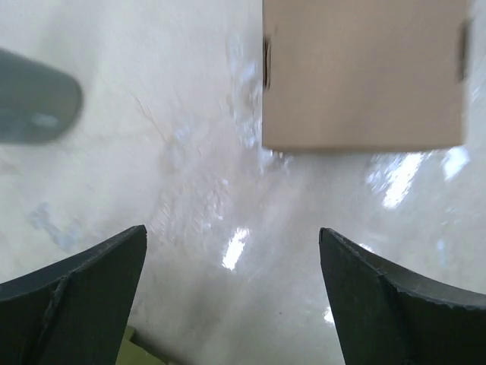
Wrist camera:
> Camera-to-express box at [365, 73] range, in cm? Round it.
17
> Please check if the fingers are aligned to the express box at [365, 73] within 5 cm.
no
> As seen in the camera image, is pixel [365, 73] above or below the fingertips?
above
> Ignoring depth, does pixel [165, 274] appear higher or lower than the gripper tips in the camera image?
lower
